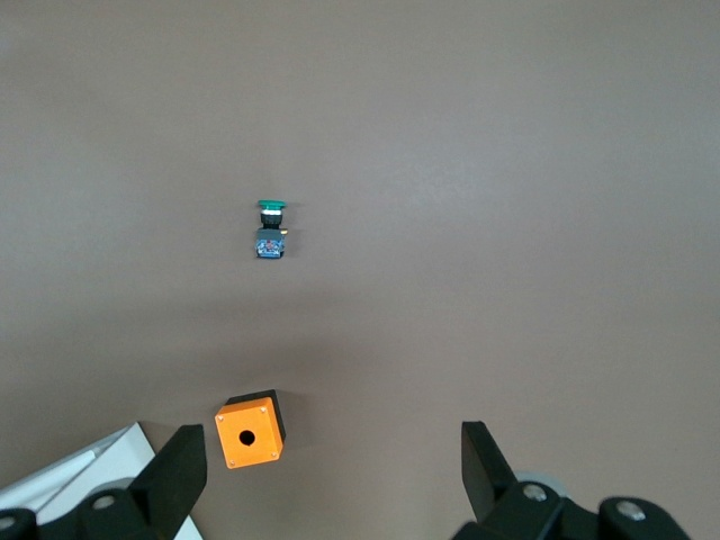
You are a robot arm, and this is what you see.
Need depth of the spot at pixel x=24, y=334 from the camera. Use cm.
Maybe 63.6 centimeters.
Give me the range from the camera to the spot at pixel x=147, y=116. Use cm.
The depth is 60.4 centimeters.
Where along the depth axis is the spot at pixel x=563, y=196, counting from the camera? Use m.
0.616 meters, roughly.
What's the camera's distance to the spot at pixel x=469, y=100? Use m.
Maybe 0.602 meters.
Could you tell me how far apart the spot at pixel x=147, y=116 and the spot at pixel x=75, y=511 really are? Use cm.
They're about 61.7 centimeters apart.
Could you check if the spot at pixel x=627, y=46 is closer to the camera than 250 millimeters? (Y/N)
N
